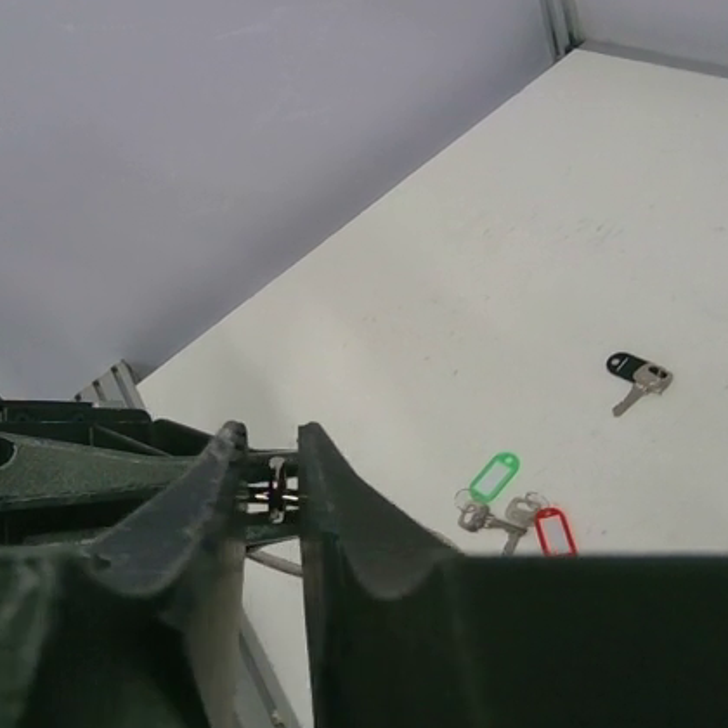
One statement says the red tag at (x=552, y=534) is right of the image centre; another says it is left. Which should be rejected, the first or the second? Answer: the second
Would it be wrong to say the gripper is to the left of the green tag at (x=503, y=465) in the wrist camera image? Answer: no
If you push the red tag at (x=552, y=534) sideways from its left side, as seen from the camera, does it move away from the gripper or toward the gripper? Answer: away from the gripper
